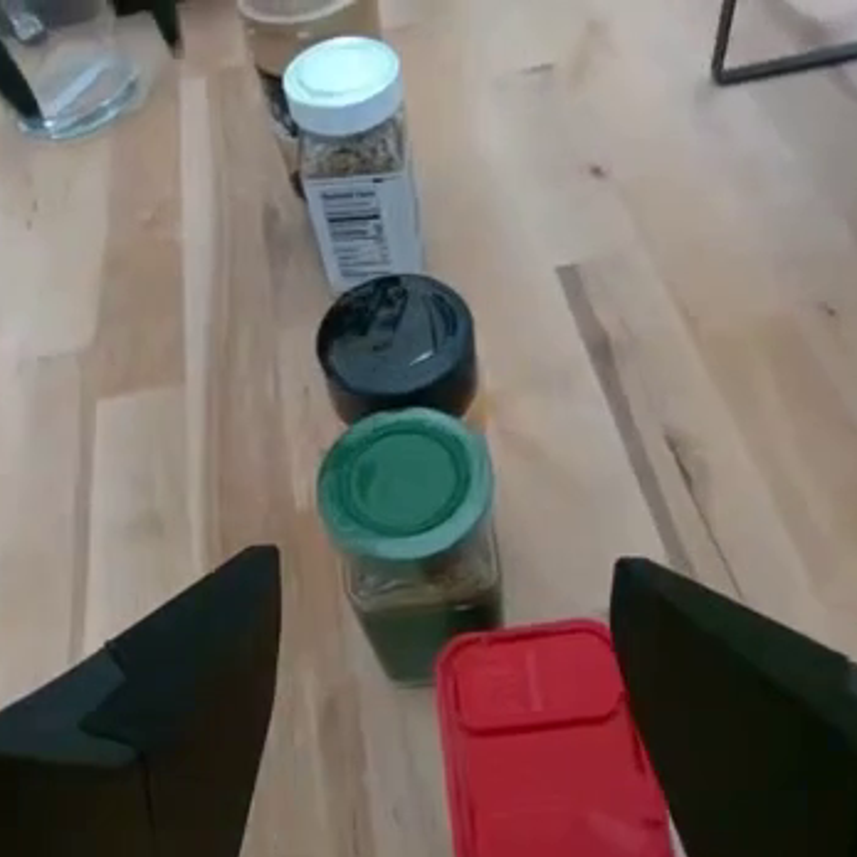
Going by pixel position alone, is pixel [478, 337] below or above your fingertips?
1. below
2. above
2
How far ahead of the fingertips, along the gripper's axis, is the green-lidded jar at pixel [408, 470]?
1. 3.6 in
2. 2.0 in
1
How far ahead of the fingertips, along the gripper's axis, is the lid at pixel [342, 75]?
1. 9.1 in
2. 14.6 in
1
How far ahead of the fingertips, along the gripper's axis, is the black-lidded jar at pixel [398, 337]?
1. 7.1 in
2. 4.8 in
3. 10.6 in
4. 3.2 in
2
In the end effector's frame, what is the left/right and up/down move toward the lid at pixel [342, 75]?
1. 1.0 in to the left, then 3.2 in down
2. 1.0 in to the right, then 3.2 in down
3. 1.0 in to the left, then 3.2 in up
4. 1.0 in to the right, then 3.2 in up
3
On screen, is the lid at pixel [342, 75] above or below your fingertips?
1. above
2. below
1
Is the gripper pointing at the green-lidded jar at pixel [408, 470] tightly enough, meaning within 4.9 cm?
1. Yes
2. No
1
